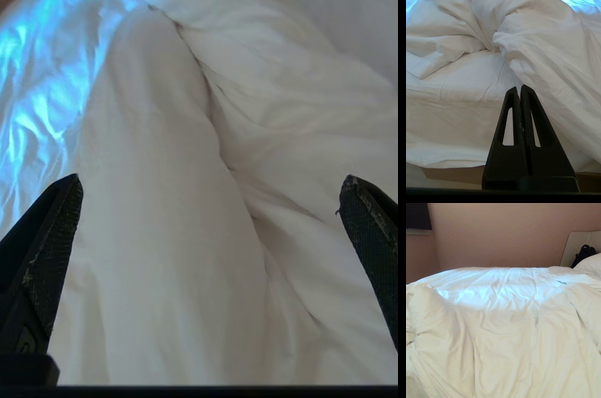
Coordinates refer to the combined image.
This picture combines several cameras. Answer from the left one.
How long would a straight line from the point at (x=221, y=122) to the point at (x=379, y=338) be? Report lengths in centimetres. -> It's about 27.4 centimetres.
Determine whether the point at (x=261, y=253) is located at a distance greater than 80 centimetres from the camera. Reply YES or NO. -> NO
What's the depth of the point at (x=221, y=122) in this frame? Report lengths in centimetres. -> Estimated at 42.8 centimetres.
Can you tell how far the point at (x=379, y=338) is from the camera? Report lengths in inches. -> 11.7 inches.
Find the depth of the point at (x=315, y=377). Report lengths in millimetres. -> 310 millimetres, roughly.
